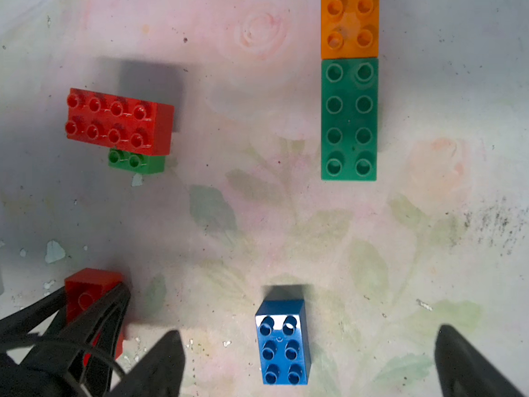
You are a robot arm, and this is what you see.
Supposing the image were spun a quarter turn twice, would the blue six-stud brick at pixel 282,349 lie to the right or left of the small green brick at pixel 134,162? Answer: left
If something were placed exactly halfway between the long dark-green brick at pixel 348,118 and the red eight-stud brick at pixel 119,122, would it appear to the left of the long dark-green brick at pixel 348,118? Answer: yes
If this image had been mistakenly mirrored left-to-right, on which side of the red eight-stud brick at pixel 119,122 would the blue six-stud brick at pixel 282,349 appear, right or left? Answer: left
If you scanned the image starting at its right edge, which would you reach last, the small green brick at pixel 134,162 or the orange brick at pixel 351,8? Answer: the small green brick
